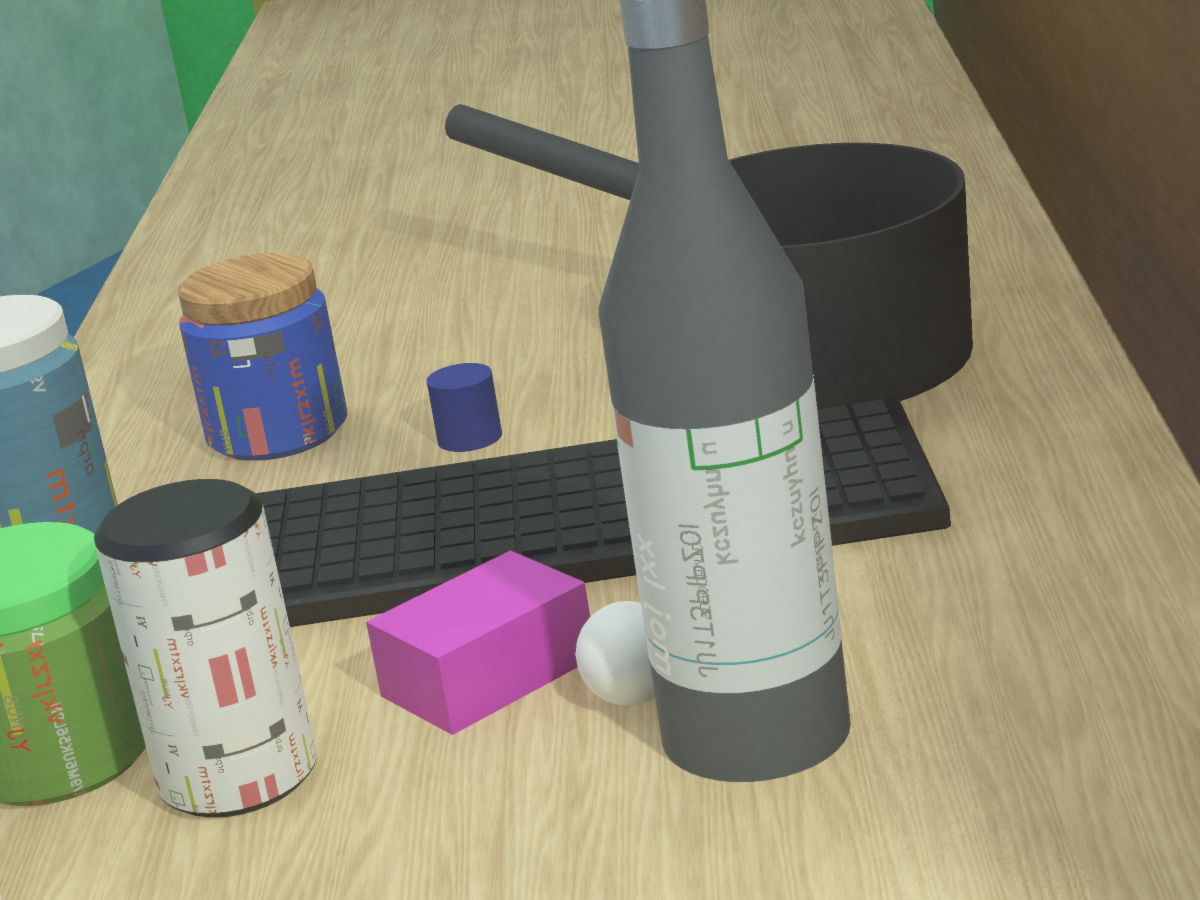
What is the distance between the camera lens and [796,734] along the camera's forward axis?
88.2 centimetres

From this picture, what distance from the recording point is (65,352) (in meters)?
1.06

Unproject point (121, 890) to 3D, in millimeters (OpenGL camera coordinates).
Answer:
(-183, -168, -879)

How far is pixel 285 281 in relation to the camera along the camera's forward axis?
1.22 m

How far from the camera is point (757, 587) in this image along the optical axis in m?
0.85

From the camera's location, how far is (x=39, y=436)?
1.05 meters

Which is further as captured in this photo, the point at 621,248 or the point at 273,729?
the point at 273,729

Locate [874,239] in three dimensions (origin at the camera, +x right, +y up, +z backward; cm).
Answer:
(13.8, 10.6, -115.6)

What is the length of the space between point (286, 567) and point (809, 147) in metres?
0.41

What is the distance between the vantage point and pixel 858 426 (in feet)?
3.75

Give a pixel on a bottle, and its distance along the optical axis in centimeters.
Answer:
(718, 436), 82.8 centimeters

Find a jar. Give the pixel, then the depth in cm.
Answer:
(261, 356), 121.2 cm

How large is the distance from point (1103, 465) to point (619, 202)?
0.55 metres

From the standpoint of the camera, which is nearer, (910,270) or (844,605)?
(844,605)

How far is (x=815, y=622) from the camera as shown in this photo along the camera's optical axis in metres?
0.87

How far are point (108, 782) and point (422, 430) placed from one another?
34.8 cm

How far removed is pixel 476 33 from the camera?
2.07 m

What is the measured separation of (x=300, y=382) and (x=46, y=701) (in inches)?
13.36

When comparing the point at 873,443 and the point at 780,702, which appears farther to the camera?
the point at 873,443
